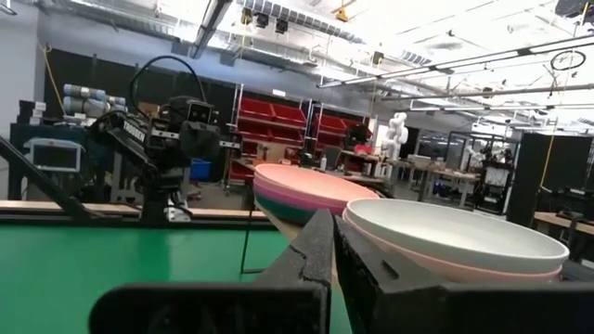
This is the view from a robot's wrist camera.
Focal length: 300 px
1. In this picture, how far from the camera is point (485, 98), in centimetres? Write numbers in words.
five hundred five centimetres
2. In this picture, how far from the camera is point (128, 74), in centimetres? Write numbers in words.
three hundred thirty-four centimetres
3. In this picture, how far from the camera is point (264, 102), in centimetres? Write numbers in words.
four hundred seventeen centimetres
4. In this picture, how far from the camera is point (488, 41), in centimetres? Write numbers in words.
four hundred nine centimetres
